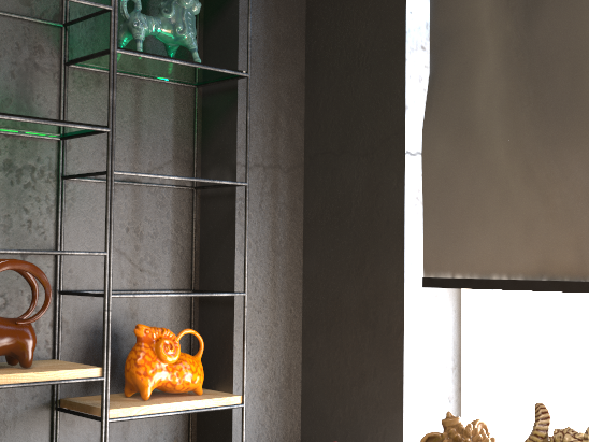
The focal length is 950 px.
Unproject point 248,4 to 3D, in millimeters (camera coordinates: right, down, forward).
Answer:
(-142, -669, 2935)

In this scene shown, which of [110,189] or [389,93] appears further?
[389,93]

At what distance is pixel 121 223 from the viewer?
2911mm

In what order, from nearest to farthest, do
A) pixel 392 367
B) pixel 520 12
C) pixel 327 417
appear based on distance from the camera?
pixel 520 12, pixel 392 367, pixel 327 417

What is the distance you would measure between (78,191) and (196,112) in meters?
0.52

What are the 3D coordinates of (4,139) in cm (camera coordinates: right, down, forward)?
(-82, -23, 265)

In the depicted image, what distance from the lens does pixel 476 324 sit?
3.03 meters

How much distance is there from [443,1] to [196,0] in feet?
2.45

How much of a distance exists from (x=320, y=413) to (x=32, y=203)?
1.15 m

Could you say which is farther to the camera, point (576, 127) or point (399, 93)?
point (399, 93)

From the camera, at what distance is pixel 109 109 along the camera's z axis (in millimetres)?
2572

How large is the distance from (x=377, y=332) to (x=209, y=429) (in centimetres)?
63

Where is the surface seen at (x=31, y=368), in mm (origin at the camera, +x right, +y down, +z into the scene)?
(-698, 391, 2498)

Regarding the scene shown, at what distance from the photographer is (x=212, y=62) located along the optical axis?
3109 mm

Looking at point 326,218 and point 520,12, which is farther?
point 326,218

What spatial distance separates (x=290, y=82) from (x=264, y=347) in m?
0.88

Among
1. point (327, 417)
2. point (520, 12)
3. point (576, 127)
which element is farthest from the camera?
point (327, 417)

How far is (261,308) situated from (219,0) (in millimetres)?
1010

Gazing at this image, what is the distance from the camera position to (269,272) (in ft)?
10.1

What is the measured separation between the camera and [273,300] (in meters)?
3.09

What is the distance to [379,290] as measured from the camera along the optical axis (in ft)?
9.64

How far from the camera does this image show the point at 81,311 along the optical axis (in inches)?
110

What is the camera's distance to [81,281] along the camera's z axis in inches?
110
